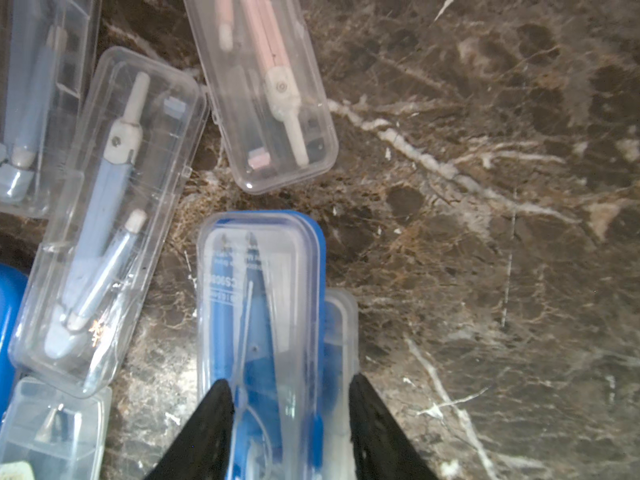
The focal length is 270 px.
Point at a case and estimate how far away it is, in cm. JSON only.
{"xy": [143, 119], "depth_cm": 12.0}
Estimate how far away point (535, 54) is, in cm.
11.6
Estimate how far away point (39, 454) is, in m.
0.118
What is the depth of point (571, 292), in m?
0.119
